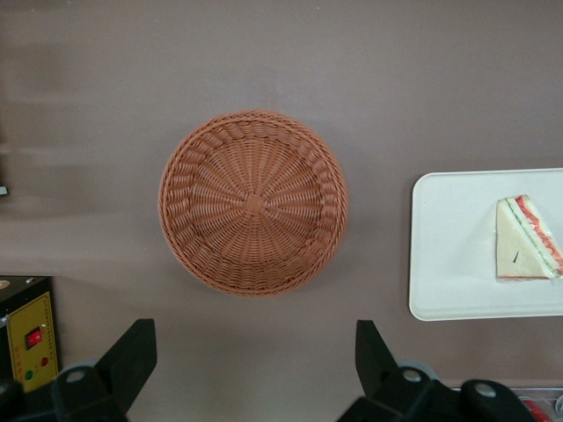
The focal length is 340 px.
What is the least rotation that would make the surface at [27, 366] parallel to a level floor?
90°.
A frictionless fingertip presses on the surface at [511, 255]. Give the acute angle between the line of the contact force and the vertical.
84°.
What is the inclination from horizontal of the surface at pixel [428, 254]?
0°.
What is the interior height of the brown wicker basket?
4.5 cm.
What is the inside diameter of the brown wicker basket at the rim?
27.3 cm.
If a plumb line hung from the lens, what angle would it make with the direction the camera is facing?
9°.
